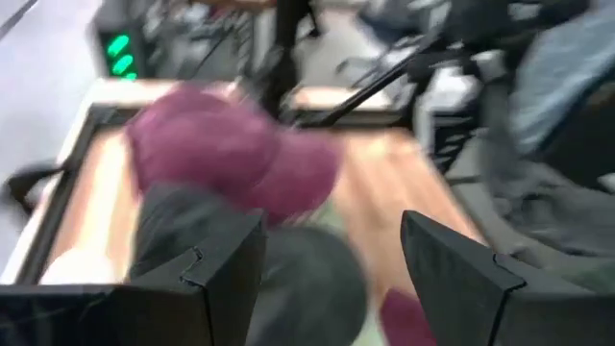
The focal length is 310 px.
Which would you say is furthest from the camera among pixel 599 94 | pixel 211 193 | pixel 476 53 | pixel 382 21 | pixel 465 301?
pixel 382 21

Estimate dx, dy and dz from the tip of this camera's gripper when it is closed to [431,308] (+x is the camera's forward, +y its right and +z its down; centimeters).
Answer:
(-2.3, 2.4, 1.8)

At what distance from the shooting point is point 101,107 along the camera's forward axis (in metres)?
0.648

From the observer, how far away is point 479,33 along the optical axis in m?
0.349

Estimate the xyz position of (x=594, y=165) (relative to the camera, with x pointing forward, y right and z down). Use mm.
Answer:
(2096, 1943, -68)

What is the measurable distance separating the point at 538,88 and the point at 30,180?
2.698 metres

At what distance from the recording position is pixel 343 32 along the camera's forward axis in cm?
357.1

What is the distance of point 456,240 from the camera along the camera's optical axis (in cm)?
8.1

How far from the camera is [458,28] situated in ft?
1.183

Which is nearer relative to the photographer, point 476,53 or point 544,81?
point 476,53

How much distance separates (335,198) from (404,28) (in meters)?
2.228

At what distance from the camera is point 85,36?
8.389 feet

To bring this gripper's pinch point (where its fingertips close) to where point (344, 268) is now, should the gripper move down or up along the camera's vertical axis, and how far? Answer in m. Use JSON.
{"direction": "down", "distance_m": 0.066}

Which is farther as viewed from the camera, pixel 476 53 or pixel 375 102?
pixel 375 102

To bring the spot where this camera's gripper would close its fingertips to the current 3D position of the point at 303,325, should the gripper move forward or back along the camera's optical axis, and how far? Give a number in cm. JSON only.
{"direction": "forward", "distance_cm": 14.5}

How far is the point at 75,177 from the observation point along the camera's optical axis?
1.706 ft

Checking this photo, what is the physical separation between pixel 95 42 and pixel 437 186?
2012 millimetres

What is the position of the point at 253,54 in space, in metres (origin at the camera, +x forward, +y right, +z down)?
(1.588, -0.288, -0.622)

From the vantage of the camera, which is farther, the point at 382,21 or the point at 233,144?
the point at 382,21

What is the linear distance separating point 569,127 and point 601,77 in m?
0.345

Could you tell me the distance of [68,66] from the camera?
7.178 feet

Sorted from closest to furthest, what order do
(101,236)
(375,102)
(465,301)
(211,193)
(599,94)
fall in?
(465,301) → (211,193) → (101,236) → (375,102) → (599,94)

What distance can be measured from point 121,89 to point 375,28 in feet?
7.362

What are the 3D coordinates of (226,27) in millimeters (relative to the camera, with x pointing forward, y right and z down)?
(2474, -666, -1186)

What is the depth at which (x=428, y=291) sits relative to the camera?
8.8 cm

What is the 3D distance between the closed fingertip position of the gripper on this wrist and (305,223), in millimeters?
237

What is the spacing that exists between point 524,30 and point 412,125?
47.9cm
